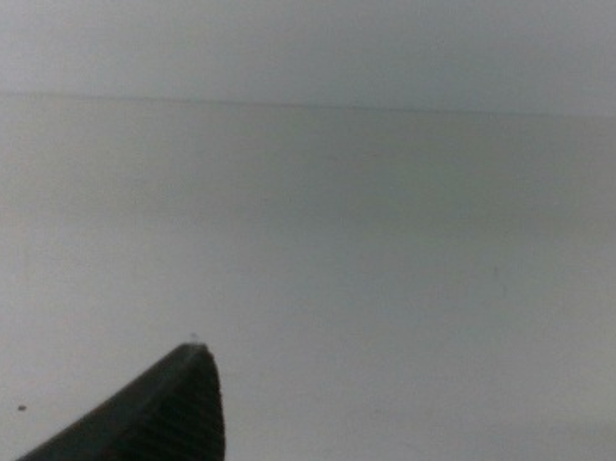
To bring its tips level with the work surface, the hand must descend 16 centimetres.
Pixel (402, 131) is 0 centimetres above the work surface.
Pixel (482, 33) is 7 centimetres above the work surface.
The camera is 25 centimetres above the work surface.
